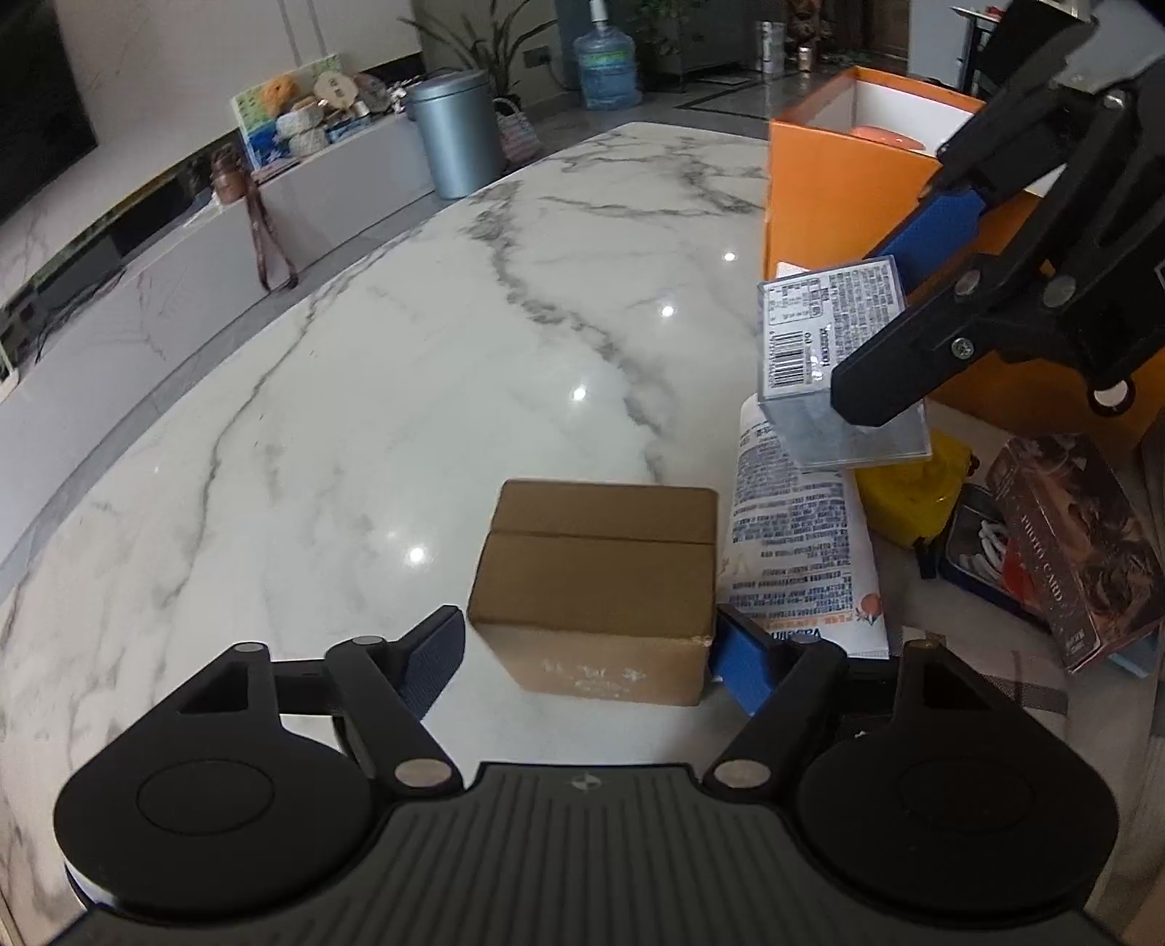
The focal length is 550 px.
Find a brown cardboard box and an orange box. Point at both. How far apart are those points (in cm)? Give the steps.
Brown cardboard box: at (598, 582), depth ~ 12.3 cm
Orange box: at (836, 190), depth ~ 17.8 cm
Difference across the image ~ 17.1 cm
Depth difference = 17.8 - 12.3 = 5.5 cm
Straight-line distance = sqrt(difference across the image**2 + depth difference**2) = sqrt(17.1**2 + 5.5**2) = 18.0 cm
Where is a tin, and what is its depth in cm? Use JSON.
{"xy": [976, 552], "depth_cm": 16.3}
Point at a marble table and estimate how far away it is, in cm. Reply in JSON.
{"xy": [436, 363], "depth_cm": 28.6}
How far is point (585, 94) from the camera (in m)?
2.090
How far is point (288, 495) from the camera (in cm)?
23.9
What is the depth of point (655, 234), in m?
0.350
